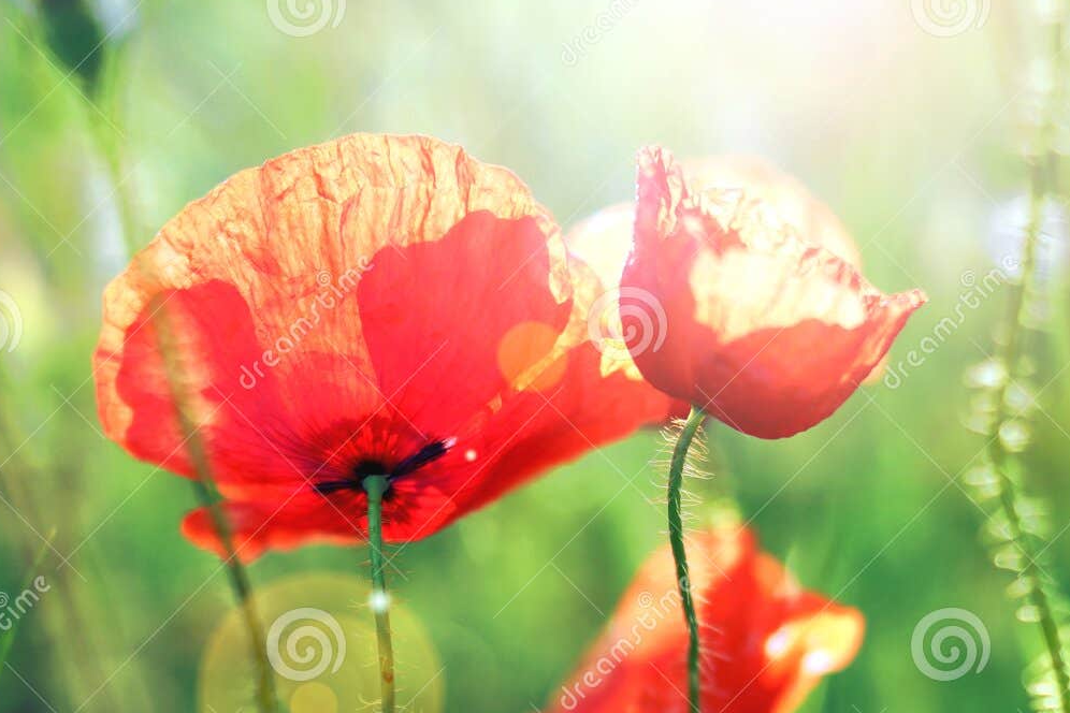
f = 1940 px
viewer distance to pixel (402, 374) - 25.7 cm
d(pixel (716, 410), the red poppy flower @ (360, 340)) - 4.8 cm
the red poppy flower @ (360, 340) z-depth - 25.8 cm
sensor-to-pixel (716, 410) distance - 25.1 cm
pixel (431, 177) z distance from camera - 24.9 cm
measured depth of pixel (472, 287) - 25.4 cm
